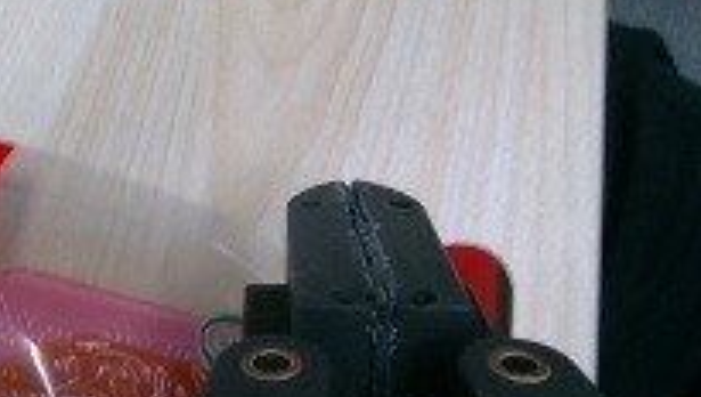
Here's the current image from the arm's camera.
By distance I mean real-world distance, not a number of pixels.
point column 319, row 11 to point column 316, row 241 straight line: 8.1 centimeters
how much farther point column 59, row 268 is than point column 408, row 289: 4.3 centimeters
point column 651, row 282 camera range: 22.1 centimeters
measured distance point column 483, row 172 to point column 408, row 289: 7.5 centimeters
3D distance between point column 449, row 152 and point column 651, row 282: 10.3 centimeters
